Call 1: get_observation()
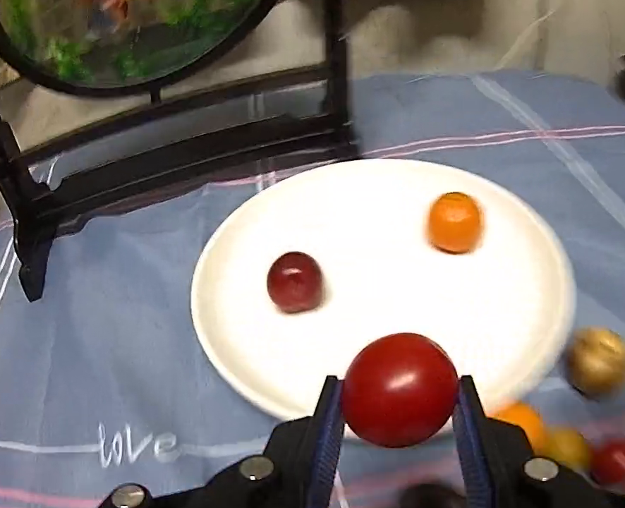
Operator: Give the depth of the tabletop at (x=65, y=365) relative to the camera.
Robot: ~0.288 meters
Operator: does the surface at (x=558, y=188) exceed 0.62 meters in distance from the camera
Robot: No
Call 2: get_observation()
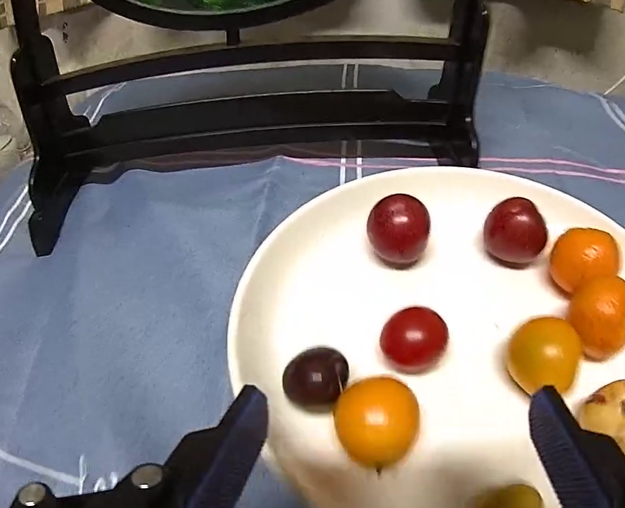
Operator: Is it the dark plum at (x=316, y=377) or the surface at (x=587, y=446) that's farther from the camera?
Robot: The dark plum at (x=316, y=377)
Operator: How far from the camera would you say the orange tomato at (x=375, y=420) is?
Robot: ~0.156 meters
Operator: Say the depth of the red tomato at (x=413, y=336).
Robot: ~0.190 meters
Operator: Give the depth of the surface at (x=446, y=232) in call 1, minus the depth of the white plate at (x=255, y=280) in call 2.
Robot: 0.084 meters
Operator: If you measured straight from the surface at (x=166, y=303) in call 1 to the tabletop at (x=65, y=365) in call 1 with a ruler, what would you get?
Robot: ~0.098 meters
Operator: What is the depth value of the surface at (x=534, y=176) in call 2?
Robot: ~0.315 meters
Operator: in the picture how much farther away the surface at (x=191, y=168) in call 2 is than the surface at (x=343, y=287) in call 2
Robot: ~0.109 meters
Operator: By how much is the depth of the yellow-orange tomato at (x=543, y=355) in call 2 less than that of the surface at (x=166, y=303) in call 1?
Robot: 0.149 meters
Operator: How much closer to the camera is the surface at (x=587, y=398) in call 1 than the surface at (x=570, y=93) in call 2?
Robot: 0.211 meters
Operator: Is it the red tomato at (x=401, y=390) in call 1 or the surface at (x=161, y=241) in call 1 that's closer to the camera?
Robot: The red tomato at (x=401, y=390) in call 1
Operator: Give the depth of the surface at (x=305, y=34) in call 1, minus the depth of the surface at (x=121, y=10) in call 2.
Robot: 0.694 meters
